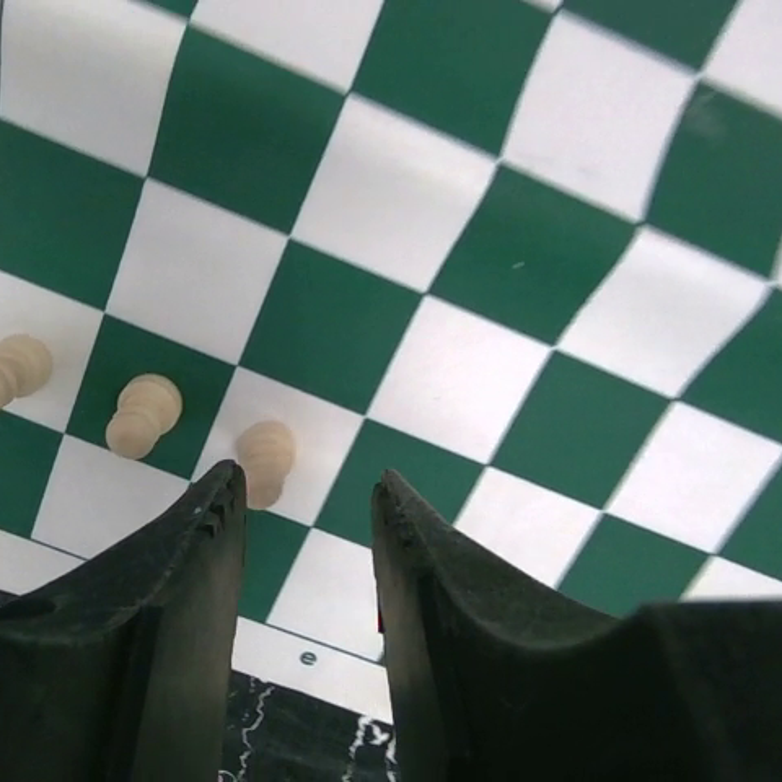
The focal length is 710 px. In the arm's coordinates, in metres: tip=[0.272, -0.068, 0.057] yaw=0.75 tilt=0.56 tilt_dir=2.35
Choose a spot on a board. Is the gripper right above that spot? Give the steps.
Board: at (585, 248)
Going straight down, the gripper lands at: (310, 413)
Gap right in the image: about 0.068 m
Gap up in the image: about 0.044 m
Image right, in the arm's axes = (cos(yaw), sin(yaw)) = (cos(0.75), sin(0.75)) = (0.732, 0.682)
Image up, in the arm's axes = (-sin(yaw), cos(yaw)) = (-0.682, 0.732)
Move = gap right * image right + gap up * image up = 0.068 * (0.732, 0.682) + 0.044 * (-0.682, 0.732) = (0.020, 0.079) m
New position = tip + move = (0.272, -0.068) + (0.020, 0.079) = (0.292, 0.011) m
Distance to move = sqrt(0.020^2 + 0.079^2) = 0.081 m
Lined up (within 0.02 m)? 0.081 >= 0.02, so no
